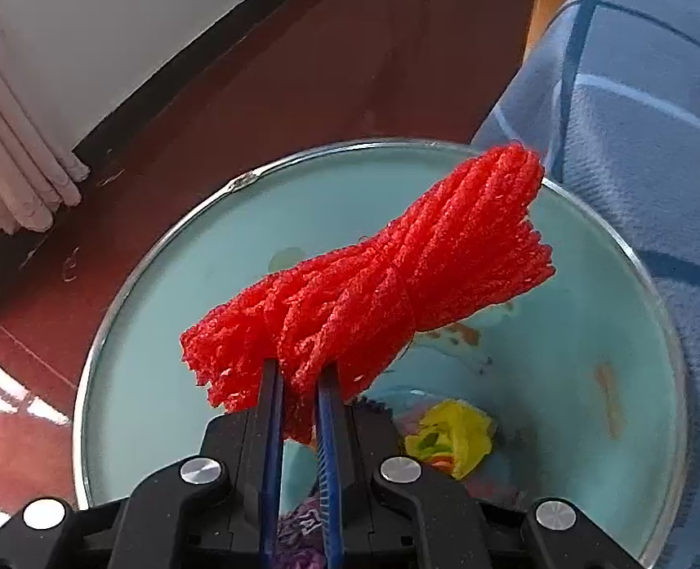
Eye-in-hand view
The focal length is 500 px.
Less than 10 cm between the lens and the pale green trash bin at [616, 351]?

No.

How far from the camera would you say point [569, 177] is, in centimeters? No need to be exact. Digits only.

21

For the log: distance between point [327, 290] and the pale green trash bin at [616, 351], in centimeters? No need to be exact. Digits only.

13

